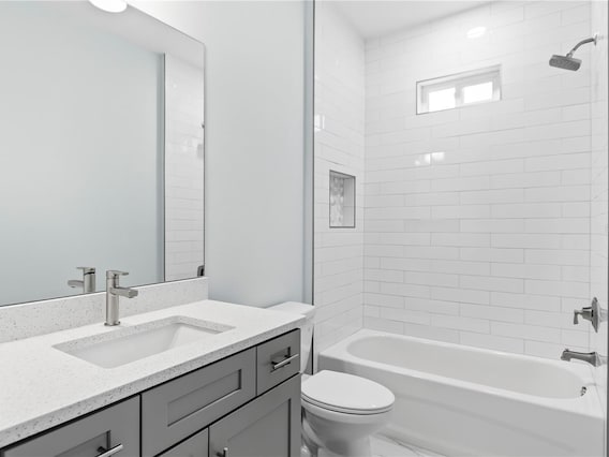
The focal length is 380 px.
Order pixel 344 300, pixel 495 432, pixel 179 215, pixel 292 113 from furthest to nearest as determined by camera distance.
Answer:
pixel 344 300, pixel 292 113, pixel 495 432, pixel 179 215

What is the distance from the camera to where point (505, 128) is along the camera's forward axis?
263 cm

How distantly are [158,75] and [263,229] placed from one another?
3.04ft

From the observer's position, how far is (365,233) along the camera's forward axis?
3184 mm

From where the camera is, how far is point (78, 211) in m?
1.25

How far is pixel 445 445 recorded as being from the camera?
2.09 m

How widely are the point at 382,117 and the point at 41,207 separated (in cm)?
258

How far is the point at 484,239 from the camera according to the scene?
8.92ft

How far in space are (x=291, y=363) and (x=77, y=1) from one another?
1.42 meters

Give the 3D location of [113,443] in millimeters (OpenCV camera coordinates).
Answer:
(-389, 437, 758)

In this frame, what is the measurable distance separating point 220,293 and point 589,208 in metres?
2.30

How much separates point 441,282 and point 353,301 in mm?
688

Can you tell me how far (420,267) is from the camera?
2.95m

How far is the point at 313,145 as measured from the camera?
2491 millimetres

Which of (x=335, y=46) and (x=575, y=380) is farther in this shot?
(x=335, y=46)

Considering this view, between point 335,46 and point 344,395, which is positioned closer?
point 344,395

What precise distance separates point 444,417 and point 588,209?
157 cm

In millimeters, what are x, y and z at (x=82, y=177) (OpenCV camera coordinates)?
(-749, -171, 1254)

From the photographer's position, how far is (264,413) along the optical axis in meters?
1.19

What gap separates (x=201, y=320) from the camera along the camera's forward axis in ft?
4.40

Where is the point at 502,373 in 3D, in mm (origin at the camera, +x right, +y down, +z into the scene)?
(1331, 978, 2541)

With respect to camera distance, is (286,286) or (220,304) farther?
(286,286)

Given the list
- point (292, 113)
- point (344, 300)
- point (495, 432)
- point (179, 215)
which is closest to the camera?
point (179, 215)
